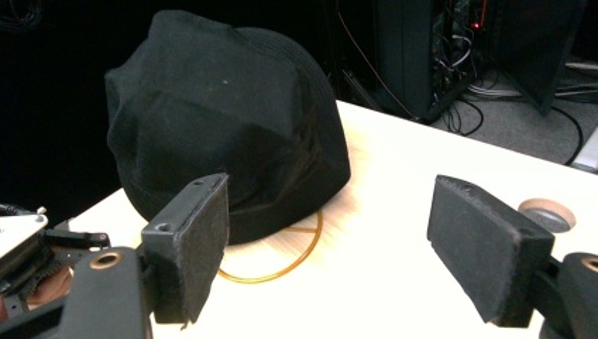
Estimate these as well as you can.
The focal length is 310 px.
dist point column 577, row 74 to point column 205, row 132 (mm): 1932
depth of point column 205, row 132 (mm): 229
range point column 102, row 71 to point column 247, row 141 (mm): 1002
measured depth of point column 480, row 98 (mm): 1560
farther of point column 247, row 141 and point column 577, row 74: point column 577, row 74
